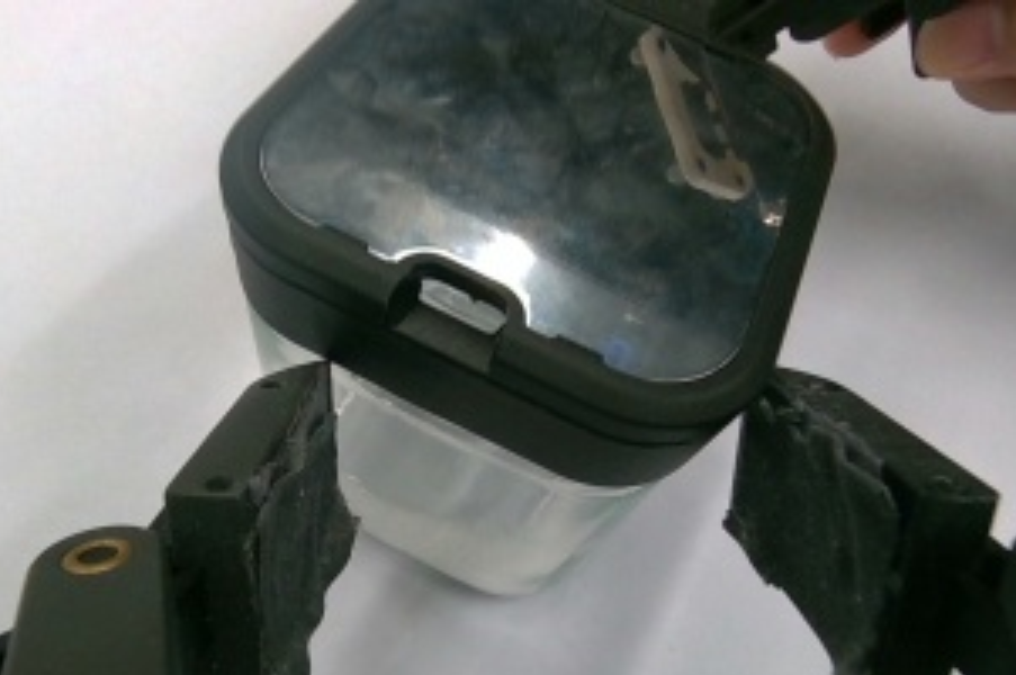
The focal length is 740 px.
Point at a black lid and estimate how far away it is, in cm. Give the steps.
Location: (521, 177)
Edges: (250, 114), (784, 313)
Apparent size = sqrt((784 - 250)^2 + (313 - 114)^2) = 570 px
Physical size: about 7.9 cm
Distance = focal length * physical size / apparent size = 740 * 7.9 / 570 = 10.3 cm
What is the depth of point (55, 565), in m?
0.07
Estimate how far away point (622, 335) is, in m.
0.09
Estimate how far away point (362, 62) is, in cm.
11.0
